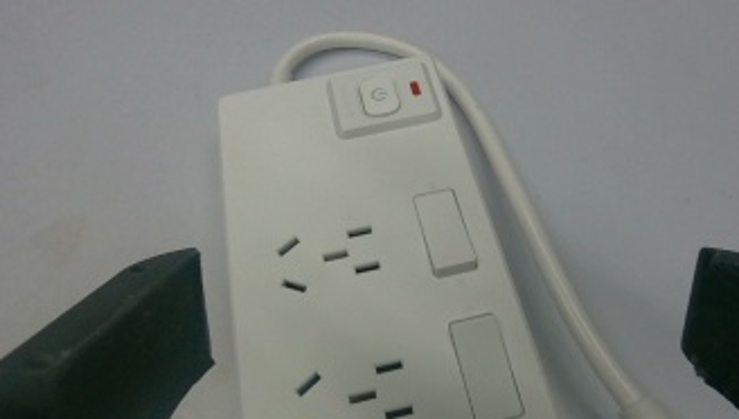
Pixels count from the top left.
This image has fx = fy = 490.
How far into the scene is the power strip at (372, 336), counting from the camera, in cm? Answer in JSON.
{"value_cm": 14.2}
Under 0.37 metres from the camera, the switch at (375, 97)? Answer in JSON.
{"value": true}
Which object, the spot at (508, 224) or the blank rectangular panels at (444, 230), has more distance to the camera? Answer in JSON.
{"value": "spot at (508, 224)"}
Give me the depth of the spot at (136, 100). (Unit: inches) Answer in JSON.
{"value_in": 9.0}
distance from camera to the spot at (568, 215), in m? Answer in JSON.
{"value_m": 0.181}
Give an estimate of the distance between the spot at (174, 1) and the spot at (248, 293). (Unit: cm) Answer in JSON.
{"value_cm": 18.1}
